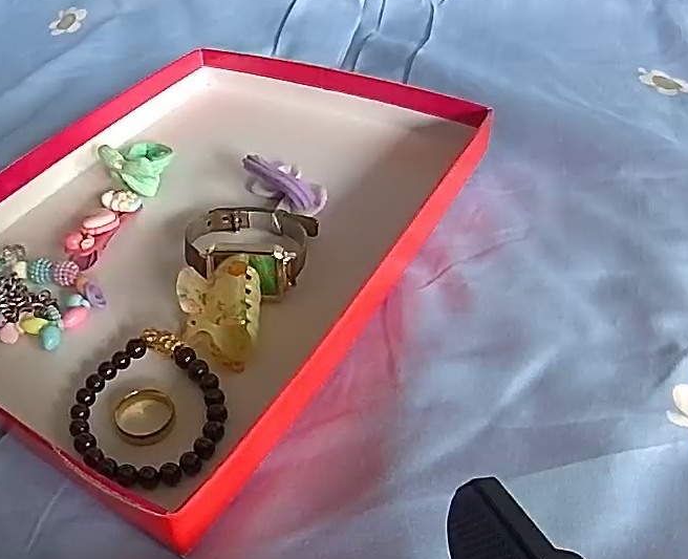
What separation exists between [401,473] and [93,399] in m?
0.12

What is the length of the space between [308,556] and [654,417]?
0.14m

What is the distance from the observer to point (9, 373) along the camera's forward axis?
0.24 m

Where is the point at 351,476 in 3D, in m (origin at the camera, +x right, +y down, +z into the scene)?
(0.004, 0.063, 0.201)

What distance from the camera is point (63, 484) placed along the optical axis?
0.660 feet

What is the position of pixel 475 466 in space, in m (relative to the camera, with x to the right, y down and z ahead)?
(0.045, 0.059, 0.202)

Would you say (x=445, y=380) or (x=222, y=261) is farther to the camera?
(x=222, y=261)

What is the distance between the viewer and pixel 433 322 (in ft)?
0.87

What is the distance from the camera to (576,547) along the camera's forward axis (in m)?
0.17

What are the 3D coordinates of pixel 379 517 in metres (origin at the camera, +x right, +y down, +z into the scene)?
(0.013, 0.071, 0.186)

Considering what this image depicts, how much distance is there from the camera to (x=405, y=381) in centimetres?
23.6

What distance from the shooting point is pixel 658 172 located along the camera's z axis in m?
0.34

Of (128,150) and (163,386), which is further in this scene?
(128,150)

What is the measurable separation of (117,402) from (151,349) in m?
0.03

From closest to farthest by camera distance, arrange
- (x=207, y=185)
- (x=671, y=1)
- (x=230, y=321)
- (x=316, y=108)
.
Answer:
1. (x=230, y=321)
2. (x=207, y=185)
3. (x=316, y=108)
4. (x=671, y=1)

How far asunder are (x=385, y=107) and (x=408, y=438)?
0.777 feet

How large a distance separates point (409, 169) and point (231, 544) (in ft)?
0.75

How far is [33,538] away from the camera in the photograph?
18.2cm

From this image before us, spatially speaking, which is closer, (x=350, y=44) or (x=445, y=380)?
(x=445, y=380)

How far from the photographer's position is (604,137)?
1.188 ft

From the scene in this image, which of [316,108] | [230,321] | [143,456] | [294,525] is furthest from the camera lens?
[316,108]

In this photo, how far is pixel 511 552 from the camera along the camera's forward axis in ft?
0.29

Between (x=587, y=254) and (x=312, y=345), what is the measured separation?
14.7 cm
